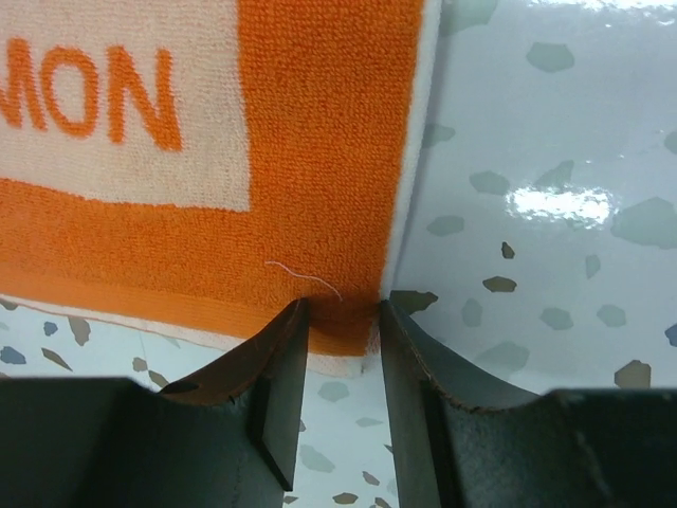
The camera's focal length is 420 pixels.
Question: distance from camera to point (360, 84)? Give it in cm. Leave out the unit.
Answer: 11.4

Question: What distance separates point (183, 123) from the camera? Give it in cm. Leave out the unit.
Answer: 12.8

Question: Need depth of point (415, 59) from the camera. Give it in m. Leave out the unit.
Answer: 0.109

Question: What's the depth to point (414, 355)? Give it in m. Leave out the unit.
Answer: 0.093

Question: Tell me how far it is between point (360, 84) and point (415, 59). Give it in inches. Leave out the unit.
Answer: 0.6

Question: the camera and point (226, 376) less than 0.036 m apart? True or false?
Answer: false

